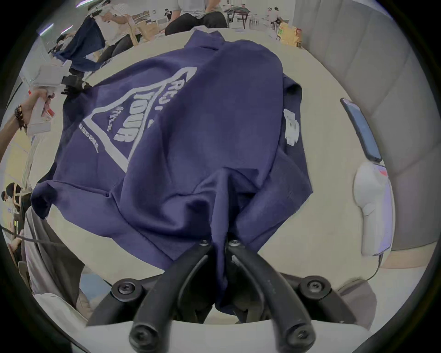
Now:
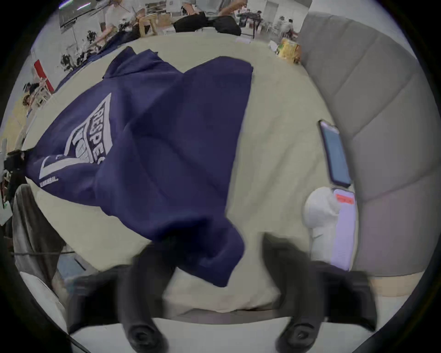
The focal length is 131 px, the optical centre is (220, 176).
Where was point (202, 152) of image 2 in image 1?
[249, 133]
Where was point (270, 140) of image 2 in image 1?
[309, 119]
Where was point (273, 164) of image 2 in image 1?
[319, 142]
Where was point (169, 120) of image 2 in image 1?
[201, 102]
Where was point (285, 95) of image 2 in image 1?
[305, 76]
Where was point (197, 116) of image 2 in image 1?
[232, 96]
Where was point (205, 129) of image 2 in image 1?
[246, 109]
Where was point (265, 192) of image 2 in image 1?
[320, 173]
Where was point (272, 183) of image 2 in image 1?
[323, 163]
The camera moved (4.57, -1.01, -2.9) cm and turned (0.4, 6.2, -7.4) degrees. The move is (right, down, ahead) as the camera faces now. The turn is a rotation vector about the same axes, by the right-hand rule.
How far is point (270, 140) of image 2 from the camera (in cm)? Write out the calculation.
Match in image 1: (309, 119)
Lens distortion: too large to triangulate
Depth by eye ≈ 20.0 cm
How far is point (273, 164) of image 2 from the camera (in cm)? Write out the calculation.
Match in image 1: (319, 142)
Lens distortion: too large to triangulate
Depth by eye ≈ 18.6 cm
